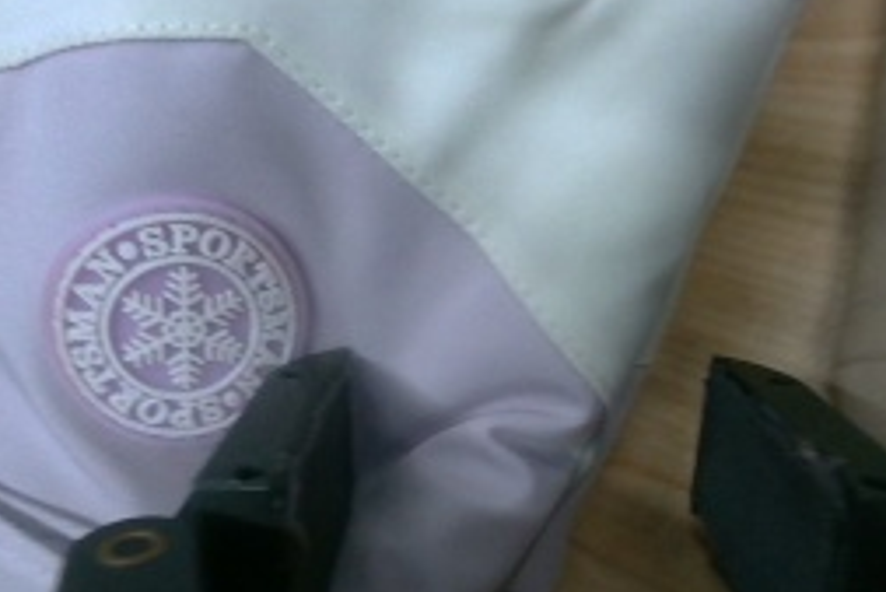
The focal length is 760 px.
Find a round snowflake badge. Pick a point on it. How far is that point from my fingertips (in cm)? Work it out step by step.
Where the fingertips would meet: at (510, 425), depth ≈ 11.2 cm
Round snowflake badge: at (176, 292), depth ≈ 9.5 cm
Forward = object depth − fingertip depth = 9.5 − 11.2 = -1.7 cm
Right of the fingertips ≈ -4.3 cm
Down from the fingertips ≈ -1.8 cm
Total distance = √(forward² + right² + down²) = √((-1.7)² + (-4.3)² + (-1.8)²) = 5.0 cm
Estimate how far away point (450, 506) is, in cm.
9.3
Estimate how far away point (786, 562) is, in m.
0.075
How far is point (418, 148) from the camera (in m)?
0.091
